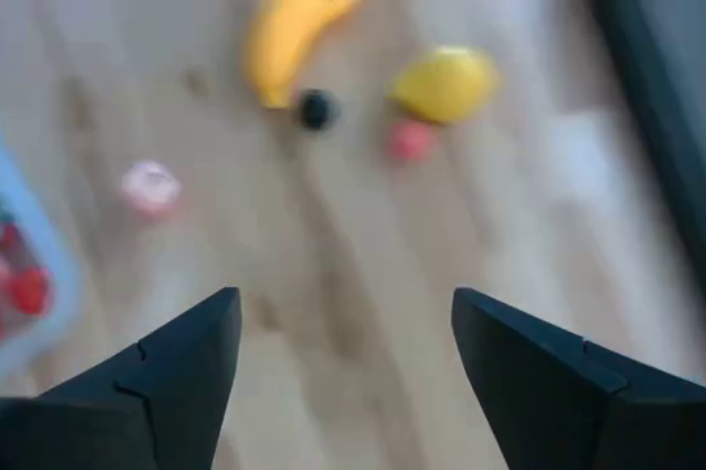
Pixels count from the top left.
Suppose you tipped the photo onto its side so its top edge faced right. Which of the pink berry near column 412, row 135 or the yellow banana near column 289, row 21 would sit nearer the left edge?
the pink berry
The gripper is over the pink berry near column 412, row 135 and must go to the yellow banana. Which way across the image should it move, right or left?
left
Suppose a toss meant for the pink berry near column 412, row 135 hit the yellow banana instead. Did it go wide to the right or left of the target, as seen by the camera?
left
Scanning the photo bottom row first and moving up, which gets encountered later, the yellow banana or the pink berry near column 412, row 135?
the yellow banana
